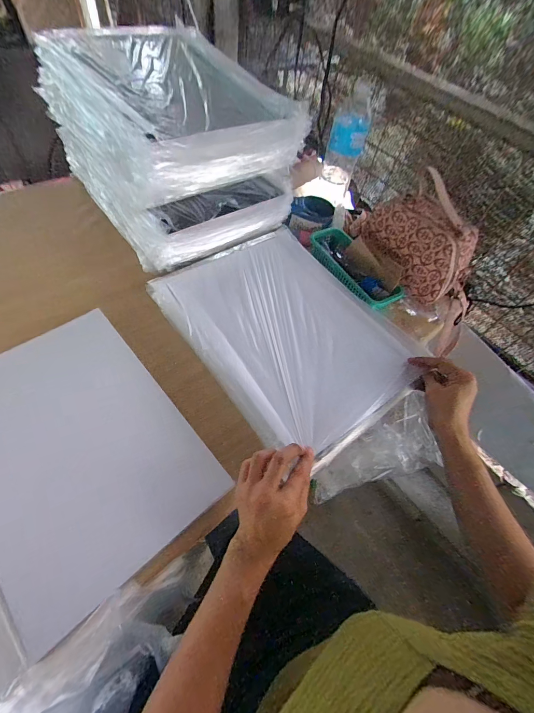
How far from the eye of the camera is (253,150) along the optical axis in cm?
49.9

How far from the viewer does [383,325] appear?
50.6 cm

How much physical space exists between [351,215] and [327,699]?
0.795 m

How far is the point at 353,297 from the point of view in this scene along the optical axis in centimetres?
54.0

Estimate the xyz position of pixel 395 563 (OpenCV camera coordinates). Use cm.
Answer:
(36.9, 59.2, 88.2)

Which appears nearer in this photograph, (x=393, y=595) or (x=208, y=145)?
(x=208, y=145)

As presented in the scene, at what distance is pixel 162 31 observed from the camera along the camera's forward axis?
0.630 meters

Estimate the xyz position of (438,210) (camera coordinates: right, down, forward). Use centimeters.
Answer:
(32.5, -27.7, 58.4)

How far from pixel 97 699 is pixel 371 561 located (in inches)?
29.95

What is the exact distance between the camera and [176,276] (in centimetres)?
54.6

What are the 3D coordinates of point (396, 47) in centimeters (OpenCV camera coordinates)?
(24.6, -58.7, 58.6)

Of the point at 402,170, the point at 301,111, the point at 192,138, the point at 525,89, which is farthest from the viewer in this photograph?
the point at 402,170

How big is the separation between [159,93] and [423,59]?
0.489m

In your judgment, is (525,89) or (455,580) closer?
(525,89)

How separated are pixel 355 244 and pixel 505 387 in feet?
1.721

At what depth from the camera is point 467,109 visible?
58.1 centimetres

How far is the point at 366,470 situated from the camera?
0.835 metres

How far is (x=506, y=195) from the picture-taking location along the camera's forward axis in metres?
0.621

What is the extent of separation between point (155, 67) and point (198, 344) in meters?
0.493

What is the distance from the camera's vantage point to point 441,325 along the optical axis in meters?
0.663

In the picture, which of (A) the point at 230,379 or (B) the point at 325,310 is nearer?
(A) the point at 230,379

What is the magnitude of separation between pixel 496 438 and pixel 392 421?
37.9 centimetres

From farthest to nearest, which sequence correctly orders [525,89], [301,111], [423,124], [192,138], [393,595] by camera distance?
1. [393,595]
2. [423,124]
3. [525,89]
4. [301,111]
5. [192,138]
